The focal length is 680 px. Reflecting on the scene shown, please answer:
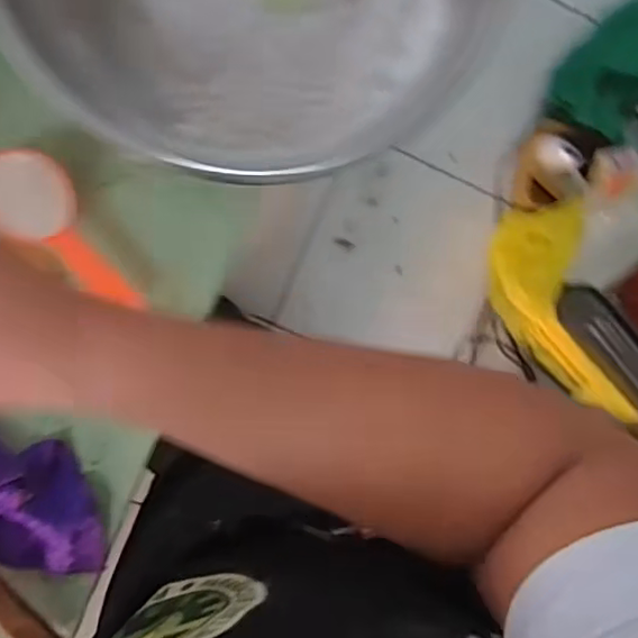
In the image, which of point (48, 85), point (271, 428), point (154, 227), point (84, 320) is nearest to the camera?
point (84, 320)

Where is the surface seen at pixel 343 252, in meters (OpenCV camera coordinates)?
(0.038, -0.127, 1.290)

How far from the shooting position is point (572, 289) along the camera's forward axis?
113.8cm

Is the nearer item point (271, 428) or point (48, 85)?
point (271, 428)

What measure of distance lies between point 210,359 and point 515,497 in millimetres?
129

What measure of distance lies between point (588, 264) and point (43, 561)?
963mm

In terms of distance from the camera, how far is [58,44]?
1.263 ft

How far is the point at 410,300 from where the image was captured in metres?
1.32

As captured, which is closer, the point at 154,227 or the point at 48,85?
the point at 48,85

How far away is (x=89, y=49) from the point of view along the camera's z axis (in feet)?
1.32

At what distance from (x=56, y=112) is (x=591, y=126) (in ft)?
3.67

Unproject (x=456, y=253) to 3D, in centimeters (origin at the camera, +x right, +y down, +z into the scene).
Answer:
(25.8, -12.9, 133.9)

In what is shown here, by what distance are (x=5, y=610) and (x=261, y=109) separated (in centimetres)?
38.8

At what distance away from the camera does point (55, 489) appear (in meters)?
0.46

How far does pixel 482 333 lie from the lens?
1.35 meters

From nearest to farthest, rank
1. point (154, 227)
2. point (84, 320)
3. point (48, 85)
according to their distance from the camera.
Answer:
point (84, 320) → point (48, 85) → point (154, 227)

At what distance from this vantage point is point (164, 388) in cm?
25.5

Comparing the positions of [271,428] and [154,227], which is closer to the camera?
[271,428]

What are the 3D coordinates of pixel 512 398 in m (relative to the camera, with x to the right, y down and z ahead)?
(0.072, 0.030, 0.268)

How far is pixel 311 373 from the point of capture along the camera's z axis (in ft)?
0.91

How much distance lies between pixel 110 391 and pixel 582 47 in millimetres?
1470

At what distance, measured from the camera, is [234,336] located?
268 mm

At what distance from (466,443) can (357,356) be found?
54 mm
